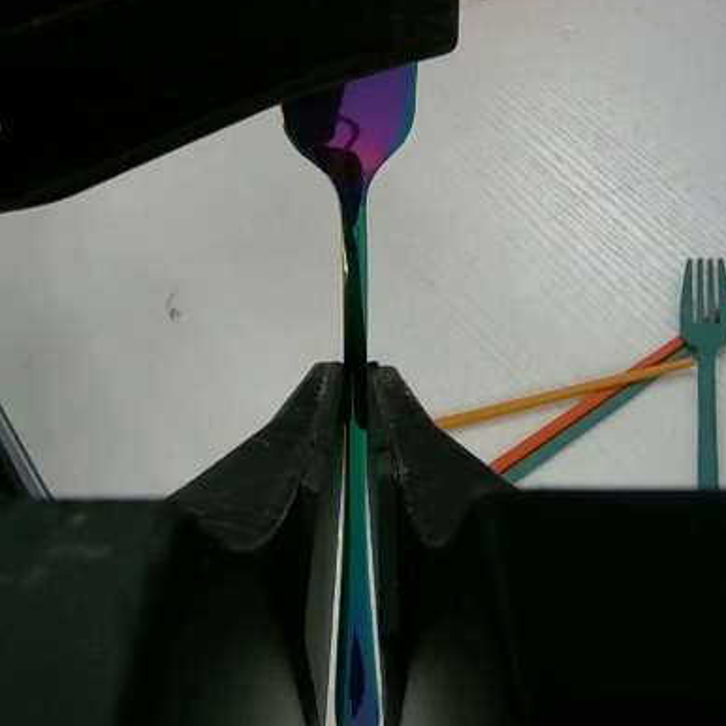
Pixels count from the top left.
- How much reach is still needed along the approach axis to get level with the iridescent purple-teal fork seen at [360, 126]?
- ~0.022 metres.
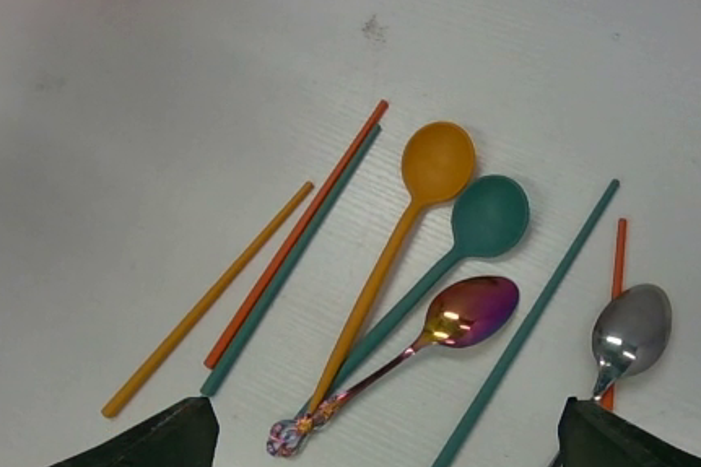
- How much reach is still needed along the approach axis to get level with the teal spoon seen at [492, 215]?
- ~0.181 metres.
